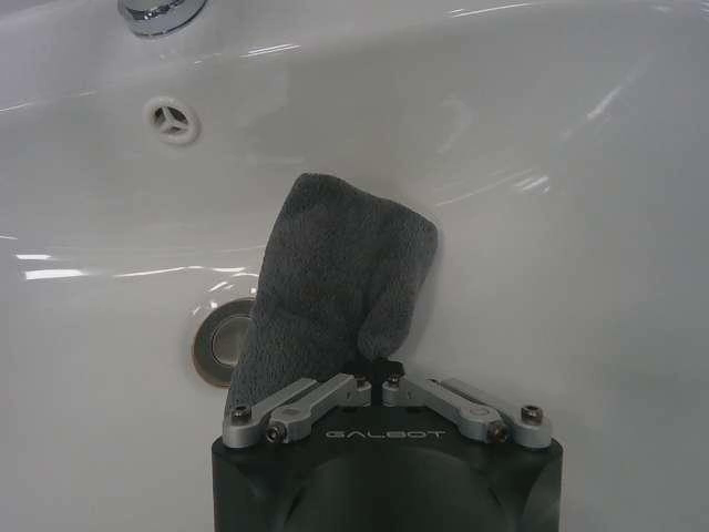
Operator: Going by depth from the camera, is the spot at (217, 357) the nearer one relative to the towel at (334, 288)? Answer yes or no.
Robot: No
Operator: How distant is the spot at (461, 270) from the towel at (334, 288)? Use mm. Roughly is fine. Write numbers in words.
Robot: Eighty-three millimetres
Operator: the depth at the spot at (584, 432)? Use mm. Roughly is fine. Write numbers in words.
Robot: Two hundred sixteen millimetres
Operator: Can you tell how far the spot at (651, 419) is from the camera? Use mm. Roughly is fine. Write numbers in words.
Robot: Two hundred thirteen millimetres
